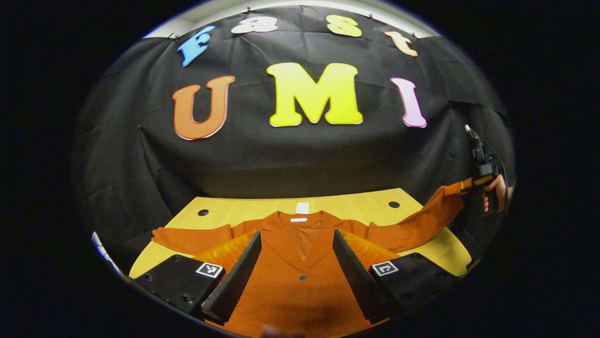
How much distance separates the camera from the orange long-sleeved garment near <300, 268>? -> That's 0.290 meters.
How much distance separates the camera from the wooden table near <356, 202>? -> That's 0.592 meters.
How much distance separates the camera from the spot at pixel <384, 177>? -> That's 0.615 meters.
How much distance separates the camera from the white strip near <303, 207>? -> That's 0.583 meters.
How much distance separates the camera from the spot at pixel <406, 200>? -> That's 0.548 meters.
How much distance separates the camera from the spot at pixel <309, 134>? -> That's 0.532 meters.
